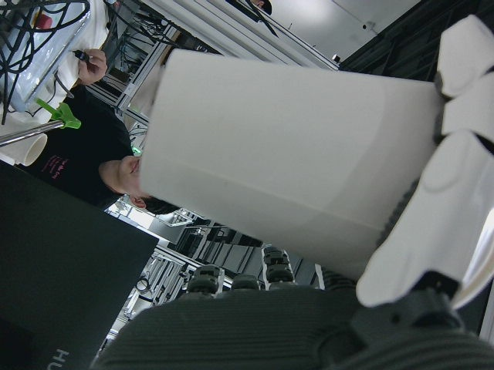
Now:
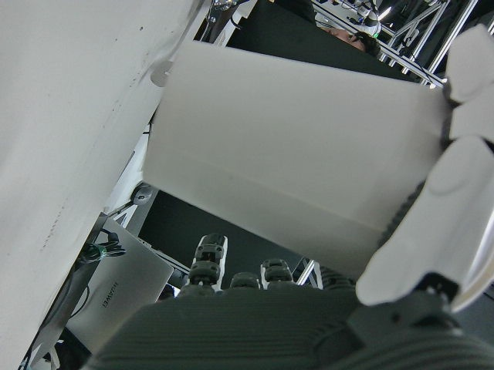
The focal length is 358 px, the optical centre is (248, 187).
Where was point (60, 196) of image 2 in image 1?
out of view
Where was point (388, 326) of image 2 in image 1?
on the gripper
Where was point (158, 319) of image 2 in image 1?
on the gripper
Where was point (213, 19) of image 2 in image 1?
out of view
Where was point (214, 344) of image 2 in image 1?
on the gripper
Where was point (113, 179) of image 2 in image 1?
out of view
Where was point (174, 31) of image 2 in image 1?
out of view
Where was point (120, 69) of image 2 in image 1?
out of view
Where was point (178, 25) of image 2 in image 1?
out of view
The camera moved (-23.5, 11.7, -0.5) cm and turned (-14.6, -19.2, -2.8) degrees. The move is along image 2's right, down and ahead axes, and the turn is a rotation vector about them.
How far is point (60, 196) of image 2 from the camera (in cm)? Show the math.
Match in image 1: out of view, so can't triangulate
Depth by eye ≈ 34.4 cm
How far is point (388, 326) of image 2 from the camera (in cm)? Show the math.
Match in image 1: it moves with the camera, so can't triangulate
Depth by eye ≈ 7.0 cm
